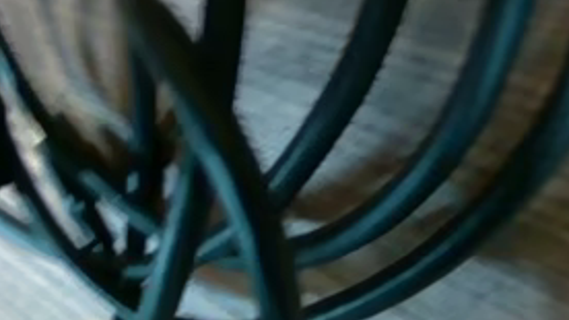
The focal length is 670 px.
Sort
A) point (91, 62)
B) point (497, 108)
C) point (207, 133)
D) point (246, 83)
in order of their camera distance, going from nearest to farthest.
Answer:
1. point (207, 133)
2. point (497, 108)
3. point (246, 83)
4. point (91, 62)

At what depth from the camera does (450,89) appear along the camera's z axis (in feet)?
0.335

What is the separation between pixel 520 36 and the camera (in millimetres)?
91

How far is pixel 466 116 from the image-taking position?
9.5 centimetres

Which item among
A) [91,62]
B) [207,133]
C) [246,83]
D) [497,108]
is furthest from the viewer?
[91,62]

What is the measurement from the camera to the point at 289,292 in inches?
3.06

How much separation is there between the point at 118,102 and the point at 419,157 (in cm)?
7.6

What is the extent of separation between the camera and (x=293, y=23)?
0.382 feet

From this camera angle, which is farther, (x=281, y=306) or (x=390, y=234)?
(x=390, y=234)

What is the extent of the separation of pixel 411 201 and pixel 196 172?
0.123 feet

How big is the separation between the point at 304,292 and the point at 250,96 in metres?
0.039

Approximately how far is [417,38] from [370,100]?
1.3 centimetres

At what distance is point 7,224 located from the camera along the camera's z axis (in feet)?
0.622

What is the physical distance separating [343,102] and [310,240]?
0.030 meters

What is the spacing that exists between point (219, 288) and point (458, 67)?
0.073 metres

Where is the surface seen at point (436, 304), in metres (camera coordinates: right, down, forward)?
(0.026, 0.025, 0.113)

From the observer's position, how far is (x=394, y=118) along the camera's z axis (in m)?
0.109

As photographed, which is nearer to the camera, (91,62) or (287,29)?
(287,29)

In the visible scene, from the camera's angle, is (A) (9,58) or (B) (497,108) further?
(A) (9,58)

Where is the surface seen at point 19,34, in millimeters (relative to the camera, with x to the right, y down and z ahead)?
(-66, -31, 167)

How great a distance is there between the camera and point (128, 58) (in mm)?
143

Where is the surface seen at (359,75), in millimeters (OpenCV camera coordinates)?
(10, -12, 95)

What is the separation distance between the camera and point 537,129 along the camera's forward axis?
0.092m
